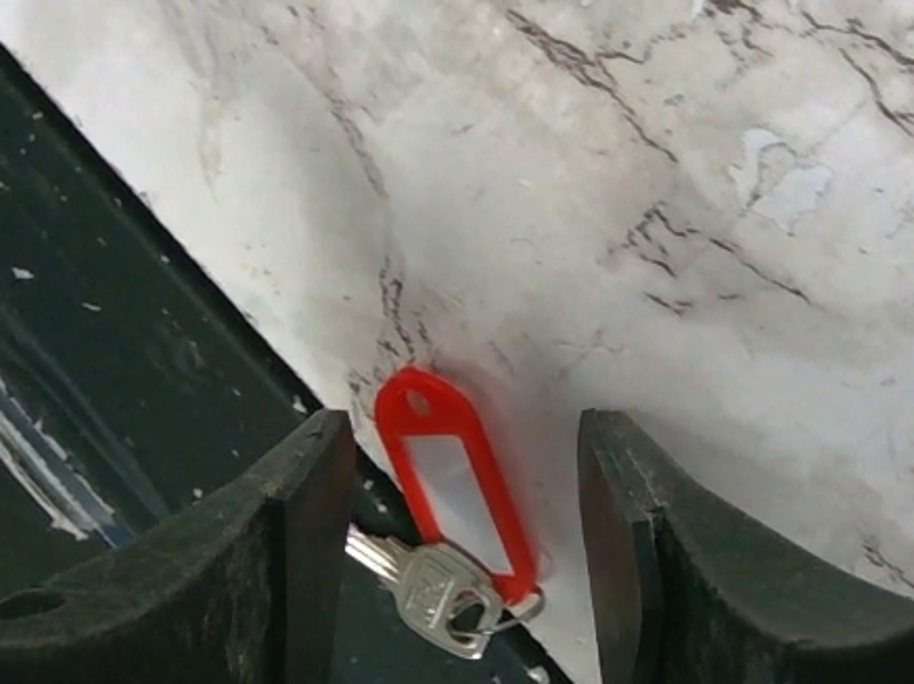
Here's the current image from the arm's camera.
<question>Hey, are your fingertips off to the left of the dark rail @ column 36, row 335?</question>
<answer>No</answer>
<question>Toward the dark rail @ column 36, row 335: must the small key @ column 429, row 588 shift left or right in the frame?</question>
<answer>left</answer>
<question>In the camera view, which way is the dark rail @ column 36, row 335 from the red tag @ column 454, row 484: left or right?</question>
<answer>left</answer>
